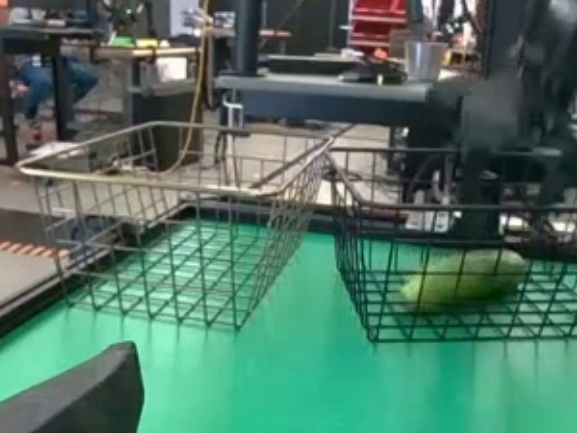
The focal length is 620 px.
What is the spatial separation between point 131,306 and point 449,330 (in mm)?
280

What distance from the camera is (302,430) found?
38.6 cm

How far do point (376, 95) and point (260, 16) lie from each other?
26.7 cm

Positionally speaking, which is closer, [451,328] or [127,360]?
[127,360]

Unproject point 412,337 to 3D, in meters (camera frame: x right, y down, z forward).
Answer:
(0.103, 0.101, 0.507)

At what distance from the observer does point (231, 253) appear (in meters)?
0.623

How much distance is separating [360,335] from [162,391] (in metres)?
0.170

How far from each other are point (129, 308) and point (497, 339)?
0.318 metres

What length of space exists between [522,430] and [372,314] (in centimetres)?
18.5

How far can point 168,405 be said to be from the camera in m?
0.412

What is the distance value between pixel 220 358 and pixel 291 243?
24.9 cm

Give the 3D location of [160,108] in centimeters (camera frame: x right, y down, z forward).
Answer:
(-83.6, -70.1, 422.6)

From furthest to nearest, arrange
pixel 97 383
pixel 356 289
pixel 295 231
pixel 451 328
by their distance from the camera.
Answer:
pixel 295 231 > pixel 356 289 > pixel 451 328 > pixel 97 383

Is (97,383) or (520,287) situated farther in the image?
(520,287)

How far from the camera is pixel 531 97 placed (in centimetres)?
46.6

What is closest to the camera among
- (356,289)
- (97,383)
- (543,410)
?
(97,383)

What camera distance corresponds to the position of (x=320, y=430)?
1.266ft

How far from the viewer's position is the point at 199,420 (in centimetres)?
39.5

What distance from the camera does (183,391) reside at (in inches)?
16.86

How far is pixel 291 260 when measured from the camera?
674mm

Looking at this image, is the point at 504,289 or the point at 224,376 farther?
the point at 504,289

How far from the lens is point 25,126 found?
4858mm

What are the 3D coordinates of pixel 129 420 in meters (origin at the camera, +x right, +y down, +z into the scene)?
(-0.026, 0.033, 0.100)
